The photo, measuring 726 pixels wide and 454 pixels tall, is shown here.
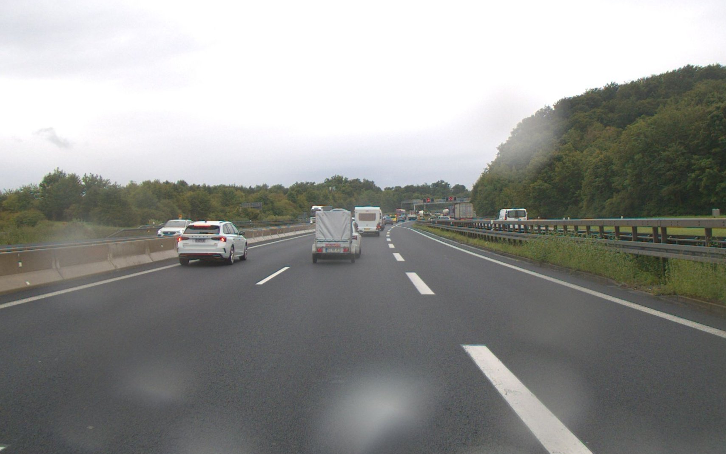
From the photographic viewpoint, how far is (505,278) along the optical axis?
1852 cm

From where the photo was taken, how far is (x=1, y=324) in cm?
1037

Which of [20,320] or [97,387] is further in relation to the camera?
[20,320]

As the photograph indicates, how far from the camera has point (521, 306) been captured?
12.3 meters

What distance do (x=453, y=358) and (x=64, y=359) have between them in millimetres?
4367

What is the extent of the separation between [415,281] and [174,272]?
7.54 m

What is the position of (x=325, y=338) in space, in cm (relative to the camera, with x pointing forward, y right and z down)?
(902, -48, 139)

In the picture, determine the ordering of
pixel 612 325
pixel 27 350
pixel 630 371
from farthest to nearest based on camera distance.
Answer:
pixel 612 325
pixel 27 350
pixel 630 371

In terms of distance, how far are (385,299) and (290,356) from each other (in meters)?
5.70

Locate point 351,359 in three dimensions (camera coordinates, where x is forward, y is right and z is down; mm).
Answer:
(7714, -129, 1412)

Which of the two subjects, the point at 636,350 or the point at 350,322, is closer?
the point at 636,350

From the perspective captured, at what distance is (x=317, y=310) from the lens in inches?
464

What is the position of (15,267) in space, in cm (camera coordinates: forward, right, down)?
(1494, -750, 84)

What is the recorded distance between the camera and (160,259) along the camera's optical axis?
80.6ft

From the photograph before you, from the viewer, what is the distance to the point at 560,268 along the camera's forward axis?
22299mm

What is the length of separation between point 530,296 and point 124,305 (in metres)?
7.79

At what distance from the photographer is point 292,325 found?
10059mm

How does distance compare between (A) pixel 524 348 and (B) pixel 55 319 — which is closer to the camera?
(A) pixel 524 348

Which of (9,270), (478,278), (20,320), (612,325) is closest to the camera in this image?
(612,325)

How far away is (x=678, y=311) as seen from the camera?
469 inches

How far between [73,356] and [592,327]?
22.8 feet

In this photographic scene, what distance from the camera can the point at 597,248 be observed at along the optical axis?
19903 mm

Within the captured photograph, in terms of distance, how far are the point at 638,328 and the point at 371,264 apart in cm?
1478
